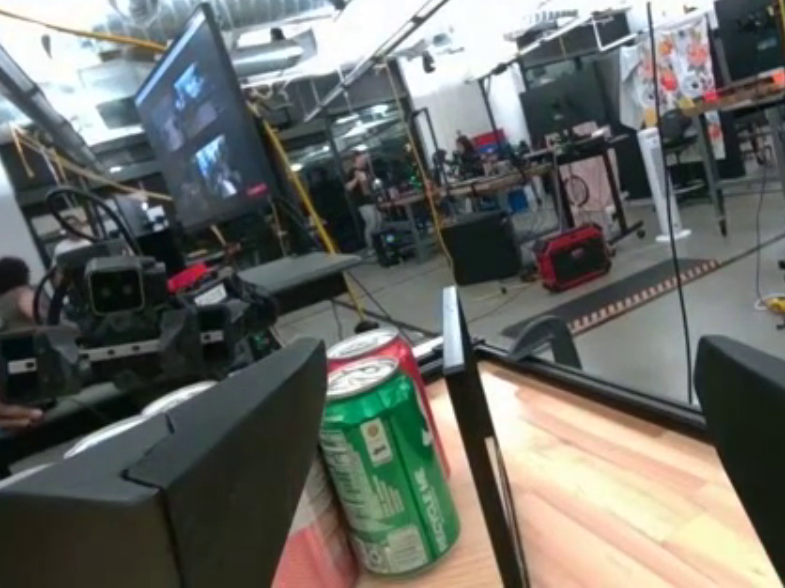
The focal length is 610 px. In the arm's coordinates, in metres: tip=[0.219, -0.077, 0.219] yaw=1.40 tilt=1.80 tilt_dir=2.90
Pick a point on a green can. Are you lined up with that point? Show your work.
Green can: pixel (376, 436)
Where the gripper would land if lowered vertically: below the image
Gap right in the image ≈ -0.086 m
Gap up in the image ≈ 0.221 m
Image right, in the arm's axes = (cos(yaw), sin(yaw)) = (cos(1.40), sin(1.40)) = (0.170, 0.985)
Image up, in the arm's axes = (-sin(yaw), cos(yaw)) = (-0.985, 0.170)
Move = gap right × image right + gap up × image up = -0.086 × (0.170, 0.985) + 0.221 × (-0.985, 0.170) = (-0.232, -0.047) m
New position = tip + move = (0.219, -0.077) + (-0.232, -0.047) = (-0.013, -0.124) m
Distance to move = √((-0.232)² + (-0.047)²) = 0.237 m
Lined up (within 0.02 m)? 0.237 ≥ 0.02, so no
